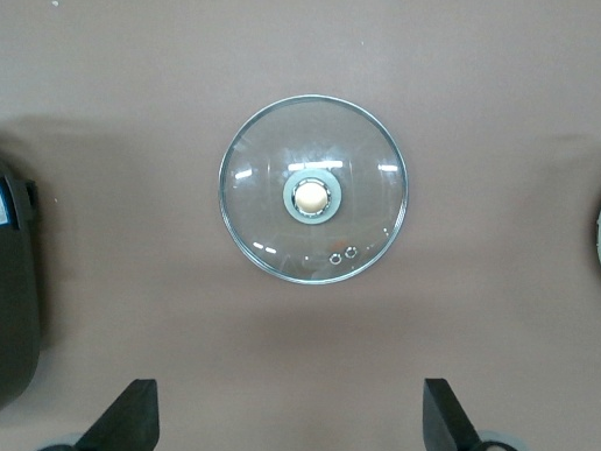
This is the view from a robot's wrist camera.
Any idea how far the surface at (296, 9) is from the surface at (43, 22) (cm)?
31.5 centimeters.
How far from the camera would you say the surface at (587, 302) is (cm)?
56.9 centimeters.
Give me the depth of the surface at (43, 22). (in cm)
56.7 centimeters.
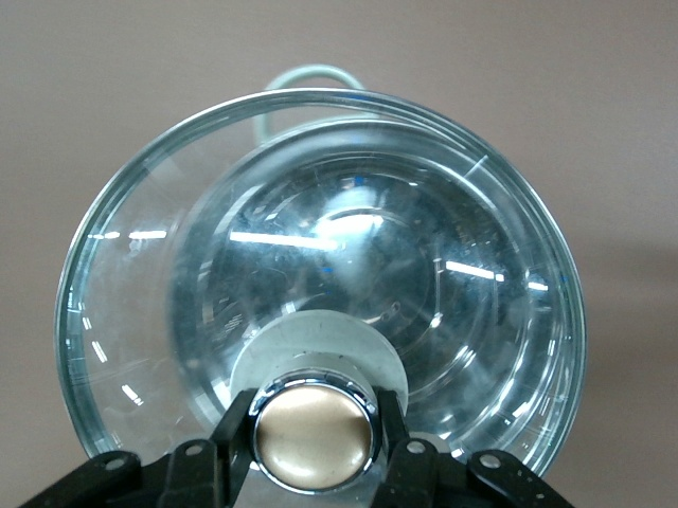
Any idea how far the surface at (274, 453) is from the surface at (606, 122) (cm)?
36.7 centimeters.
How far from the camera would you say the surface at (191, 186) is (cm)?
19.6 centimeters.
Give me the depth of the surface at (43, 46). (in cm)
35.6 centimeters.
